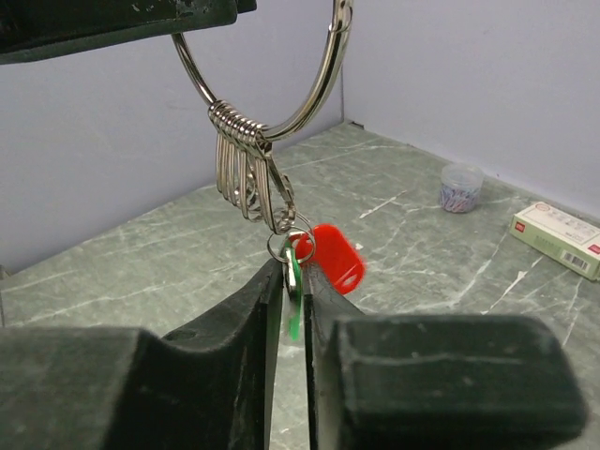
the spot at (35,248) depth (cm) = 57.5
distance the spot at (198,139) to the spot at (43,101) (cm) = 23.7
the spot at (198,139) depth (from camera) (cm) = 67.3
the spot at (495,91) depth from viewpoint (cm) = 57.5
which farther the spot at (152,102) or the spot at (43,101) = spot at (152,102)
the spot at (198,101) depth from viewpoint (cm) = 64.3
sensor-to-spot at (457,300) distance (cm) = 43.4
